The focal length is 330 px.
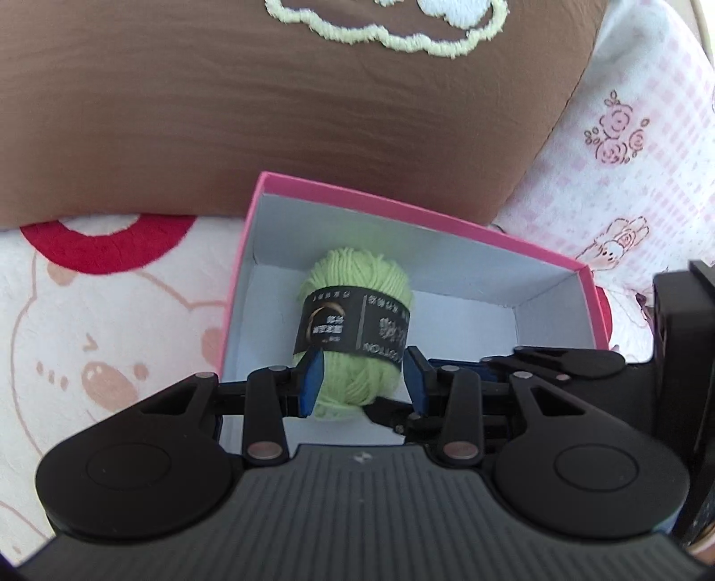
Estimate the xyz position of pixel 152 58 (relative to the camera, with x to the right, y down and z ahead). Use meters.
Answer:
(-0.128, -0.133, 0.141)

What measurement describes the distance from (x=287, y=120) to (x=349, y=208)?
7.0cm

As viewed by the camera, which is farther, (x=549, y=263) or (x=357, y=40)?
(x=549, y=263)

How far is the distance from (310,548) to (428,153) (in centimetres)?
23.8

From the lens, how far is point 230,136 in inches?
7.49

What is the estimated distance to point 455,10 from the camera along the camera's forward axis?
15.1 centimetres

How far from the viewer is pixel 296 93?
0.588 ft

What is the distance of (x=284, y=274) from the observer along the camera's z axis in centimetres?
26.3

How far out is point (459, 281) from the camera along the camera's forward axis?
28.2 centimetres

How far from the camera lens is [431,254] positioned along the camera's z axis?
24.2cm

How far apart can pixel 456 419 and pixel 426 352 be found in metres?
0.213

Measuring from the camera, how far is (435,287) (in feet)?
0.961

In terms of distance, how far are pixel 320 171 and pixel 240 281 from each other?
4.05 inches

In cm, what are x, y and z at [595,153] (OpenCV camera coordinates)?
(23.9, -12.5, 26.1)

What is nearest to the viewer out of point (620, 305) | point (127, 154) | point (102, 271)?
point (127, 154)

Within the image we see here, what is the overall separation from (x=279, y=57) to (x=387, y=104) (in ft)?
0.244

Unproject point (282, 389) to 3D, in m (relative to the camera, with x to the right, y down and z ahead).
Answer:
(-0.025, 0.037, 0.102)

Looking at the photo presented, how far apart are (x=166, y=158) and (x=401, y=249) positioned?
179 mm

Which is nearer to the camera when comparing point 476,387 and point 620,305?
point 476,387

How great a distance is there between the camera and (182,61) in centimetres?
14.9

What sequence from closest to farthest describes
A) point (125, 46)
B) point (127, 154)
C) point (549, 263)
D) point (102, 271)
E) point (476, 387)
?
point (476, 387), point (125, 46), point (127, 154), point (102, 271), point (549, 263)

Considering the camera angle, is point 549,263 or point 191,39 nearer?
point 191,39

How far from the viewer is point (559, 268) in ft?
0.835
